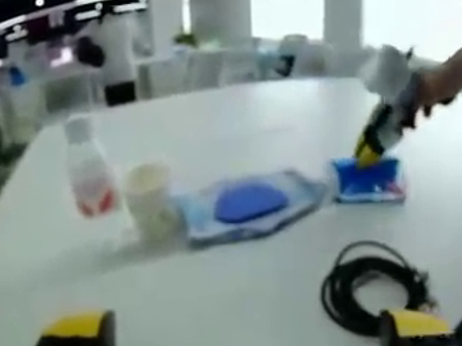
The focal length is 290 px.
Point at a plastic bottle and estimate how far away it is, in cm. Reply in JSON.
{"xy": [92, 181], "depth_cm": 28.6}
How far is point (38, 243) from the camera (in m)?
0.349
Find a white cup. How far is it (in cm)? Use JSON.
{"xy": [153, 208], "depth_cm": 33.0}
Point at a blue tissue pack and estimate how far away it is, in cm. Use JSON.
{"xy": [374, 184], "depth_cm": 43.1}
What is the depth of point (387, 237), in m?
0.354
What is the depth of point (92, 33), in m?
2.121
